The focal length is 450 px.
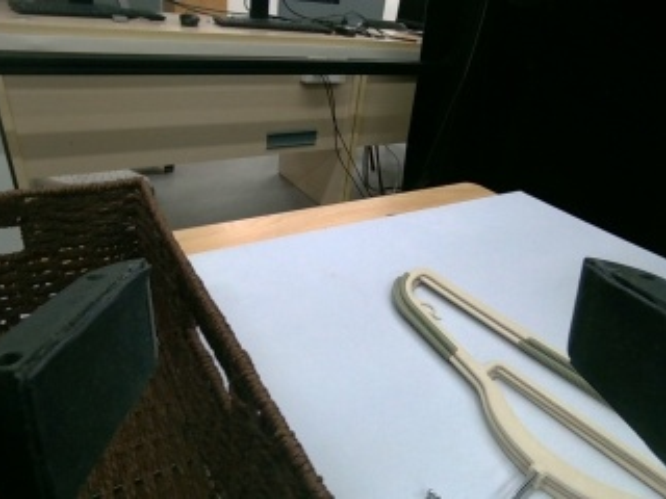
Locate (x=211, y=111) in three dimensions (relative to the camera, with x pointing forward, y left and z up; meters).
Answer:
(1.469, 0.401, 0.456)

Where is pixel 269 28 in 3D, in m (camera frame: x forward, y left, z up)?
(1.503, 0.214, 0.744)

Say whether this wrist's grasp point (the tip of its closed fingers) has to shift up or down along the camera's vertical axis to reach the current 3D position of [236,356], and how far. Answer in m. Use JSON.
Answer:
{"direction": "down", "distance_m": 0.040}

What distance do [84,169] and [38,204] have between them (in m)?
1.17

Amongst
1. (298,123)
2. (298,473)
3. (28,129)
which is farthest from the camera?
(298,123)

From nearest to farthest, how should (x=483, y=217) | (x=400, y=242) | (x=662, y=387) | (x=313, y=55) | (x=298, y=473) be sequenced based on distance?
1. (x=662, y=387)
2. (x=298, y=473)
3. (x=400, y=242)
4. (x=483, y=217)
5. (x=313, y=55)

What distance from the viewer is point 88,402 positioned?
67 mm

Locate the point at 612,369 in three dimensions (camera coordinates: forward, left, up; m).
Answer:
(0.085, -0.051, -0.022)

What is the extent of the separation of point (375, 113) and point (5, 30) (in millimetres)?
1204

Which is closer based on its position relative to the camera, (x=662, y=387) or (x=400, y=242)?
(x=662, y=387)

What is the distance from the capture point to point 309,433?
12.26 inches

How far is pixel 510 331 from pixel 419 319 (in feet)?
0.29

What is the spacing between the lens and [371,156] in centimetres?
210.9

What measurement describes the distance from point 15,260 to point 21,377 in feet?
1.16

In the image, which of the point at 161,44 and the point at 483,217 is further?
the point at 161,44

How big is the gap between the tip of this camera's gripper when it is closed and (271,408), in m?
0.09

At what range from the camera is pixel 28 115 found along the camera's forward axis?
1.20 metres

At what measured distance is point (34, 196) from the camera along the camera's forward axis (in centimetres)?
32.6

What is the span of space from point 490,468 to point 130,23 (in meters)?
1.45

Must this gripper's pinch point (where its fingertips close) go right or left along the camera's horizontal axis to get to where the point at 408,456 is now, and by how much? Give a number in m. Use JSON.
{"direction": "right", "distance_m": 0.046}

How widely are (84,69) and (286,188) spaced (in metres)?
1.27

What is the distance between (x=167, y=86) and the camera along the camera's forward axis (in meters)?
1.36

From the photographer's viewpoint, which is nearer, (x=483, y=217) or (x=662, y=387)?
(x=662, y=387)

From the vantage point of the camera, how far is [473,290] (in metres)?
0.50

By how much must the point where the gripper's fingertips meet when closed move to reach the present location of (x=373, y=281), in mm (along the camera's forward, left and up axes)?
(373, -38, -27)

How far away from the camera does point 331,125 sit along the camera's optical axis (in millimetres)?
1724

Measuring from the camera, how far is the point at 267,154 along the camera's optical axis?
5.438 feet
